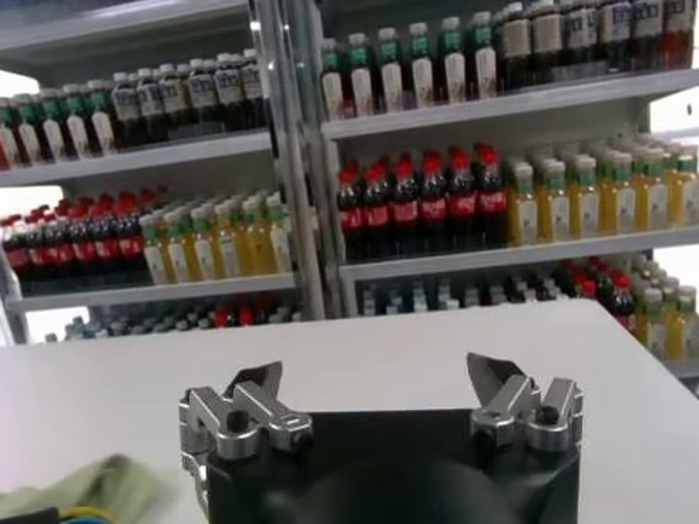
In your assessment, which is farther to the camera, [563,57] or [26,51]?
[26,51]

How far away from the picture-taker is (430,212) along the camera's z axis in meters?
1.16

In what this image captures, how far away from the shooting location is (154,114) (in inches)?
49.17

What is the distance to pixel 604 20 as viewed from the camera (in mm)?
1036

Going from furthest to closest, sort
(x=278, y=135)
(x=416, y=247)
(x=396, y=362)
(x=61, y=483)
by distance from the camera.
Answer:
(x=416, y=247) → (x=278, y=135) → (x=396, y=362) → (x=61, y=483)

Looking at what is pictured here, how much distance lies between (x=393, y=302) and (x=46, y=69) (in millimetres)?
1343

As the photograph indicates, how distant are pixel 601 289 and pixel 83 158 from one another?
1403 mm

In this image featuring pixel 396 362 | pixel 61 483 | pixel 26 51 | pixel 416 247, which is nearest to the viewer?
pixel 61 483

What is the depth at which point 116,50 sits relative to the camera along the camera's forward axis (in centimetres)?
143.7

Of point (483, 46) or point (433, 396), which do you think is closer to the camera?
point (433, 396)

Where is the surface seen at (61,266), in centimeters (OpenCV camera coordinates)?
(-81.6, 1.4, 136.0)

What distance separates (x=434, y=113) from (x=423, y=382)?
79.1cm

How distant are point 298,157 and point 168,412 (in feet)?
2.29

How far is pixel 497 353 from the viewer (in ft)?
1.68

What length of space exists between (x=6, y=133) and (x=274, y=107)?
2.686 feet

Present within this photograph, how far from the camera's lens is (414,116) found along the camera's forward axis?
1112 millimetres

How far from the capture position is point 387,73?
3.707ft

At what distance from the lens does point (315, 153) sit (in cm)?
119.2

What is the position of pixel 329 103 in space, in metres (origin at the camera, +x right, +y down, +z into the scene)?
(-0.048, -0.387, 1.158)

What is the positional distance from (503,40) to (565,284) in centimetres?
62.7

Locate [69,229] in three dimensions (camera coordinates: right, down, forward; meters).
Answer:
(-0.777, -0.089, 1.329)

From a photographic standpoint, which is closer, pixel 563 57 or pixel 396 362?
pixel 396 362

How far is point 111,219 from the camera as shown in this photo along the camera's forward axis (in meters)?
1.32
